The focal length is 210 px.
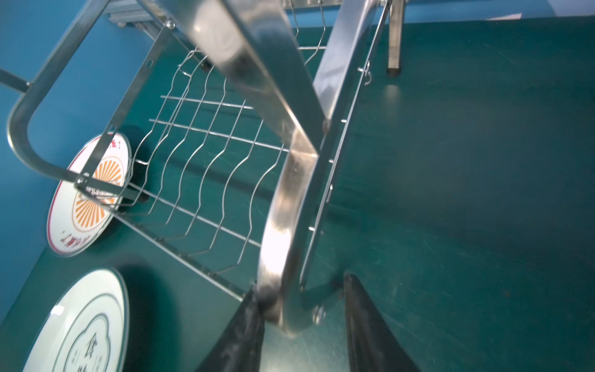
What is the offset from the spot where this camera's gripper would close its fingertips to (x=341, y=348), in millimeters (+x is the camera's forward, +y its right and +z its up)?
(82, 37, -91)

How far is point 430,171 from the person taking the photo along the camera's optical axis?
0.195 metres

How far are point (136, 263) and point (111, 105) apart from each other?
34.7cm

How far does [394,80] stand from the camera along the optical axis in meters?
0.237

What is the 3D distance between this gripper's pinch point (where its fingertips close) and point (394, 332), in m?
0.129

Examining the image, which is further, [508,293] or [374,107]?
[374,107]

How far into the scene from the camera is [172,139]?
0.343 m

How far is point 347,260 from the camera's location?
196 millimetres

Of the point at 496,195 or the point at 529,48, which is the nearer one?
the point at 496,195

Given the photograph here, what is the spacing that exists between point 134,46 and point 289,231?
59.3cm

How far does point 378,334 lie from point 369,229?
0.467 feet

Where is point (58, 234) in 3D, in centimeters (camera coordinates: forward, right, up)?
(34.6, -40.1, -10.1)

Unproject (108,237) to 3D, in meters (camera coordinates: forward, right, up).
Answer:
(0.327, -0.300, -0.100)

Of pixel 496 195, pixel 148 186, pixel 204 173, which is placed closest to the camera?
pixel 496 195

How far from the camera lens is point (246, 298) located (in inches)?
3.01

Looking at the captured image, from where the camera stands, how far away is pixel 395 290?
0.577 feet

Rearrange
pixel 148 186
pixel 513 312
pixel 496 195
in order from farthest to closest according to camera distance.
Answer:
pixel 148 186
pixel 496 195
pixel 513 312

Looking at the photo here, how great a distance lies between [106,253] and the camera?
1.040ft

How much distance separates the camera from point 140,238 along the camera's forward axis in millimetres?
301

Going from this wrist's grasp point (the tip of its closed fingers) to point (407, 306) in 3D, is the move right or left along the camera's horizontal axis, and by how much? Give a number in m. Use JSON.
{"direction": "right", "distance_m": 0.090}

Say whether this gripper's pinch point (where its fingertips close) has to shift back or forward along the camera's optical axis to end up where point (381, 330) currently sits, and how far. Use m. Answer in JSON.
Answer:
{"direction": "back", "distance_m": 0.030}

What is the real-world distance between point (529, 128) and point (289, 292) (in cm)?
23.7

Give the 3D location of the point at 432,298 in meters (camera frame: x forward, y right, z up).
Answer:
(0.166, 0.107, -0.096)

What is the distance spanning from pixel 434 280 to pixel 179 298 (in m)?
0.272

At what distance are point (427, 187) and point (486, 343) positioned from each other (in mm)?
111

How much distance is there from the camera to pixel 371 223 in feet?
0.652

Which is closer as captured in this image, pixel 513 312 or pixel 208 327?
pixel 513 312
